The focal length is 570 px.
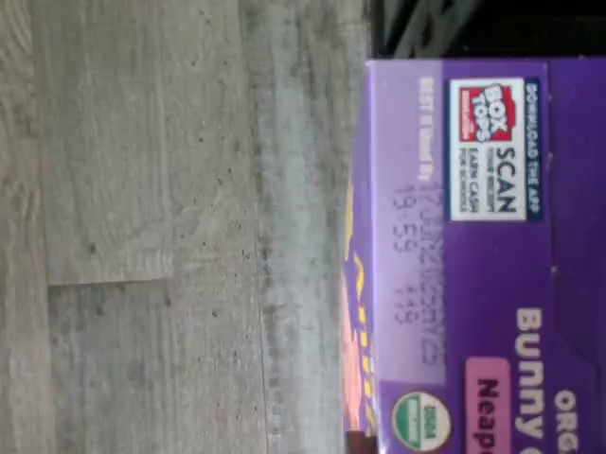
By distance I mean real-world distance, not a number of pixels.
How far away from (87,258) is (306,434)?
0.190 metres

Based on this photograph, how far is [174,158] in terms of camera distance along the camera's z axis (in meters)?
0.389

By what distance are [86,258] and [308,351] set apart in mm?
163

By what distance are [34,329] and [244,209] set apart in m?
0.162

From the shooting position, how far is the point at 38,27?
0.388 metres

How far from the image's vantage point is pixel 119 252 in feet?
1.273

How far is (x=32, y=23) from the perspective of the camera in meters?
0.388

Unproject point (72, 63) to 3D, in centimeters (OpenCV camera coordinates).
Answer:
(-16.1, -11.7, 38.9)

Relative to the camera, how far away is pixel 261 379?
15.32 inches

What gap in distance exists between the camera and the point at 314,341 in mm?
390

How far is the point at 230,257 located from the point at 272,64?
0.135 m

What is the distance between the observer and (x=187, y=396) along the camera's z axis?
15.27 inches

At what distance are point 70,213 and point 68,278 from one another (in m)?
0.044

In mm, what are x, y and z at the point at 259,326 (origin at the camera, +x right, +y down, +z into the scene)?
(-35, 61, 389)

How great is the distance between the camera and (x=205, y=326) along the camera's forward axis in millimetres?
389

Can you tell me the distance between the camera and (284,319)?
39.0cm

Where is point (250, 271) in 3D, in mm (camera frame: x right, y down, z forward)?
(-42, 24, 390)

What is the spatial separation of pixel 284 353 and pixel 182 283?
0.277 ft
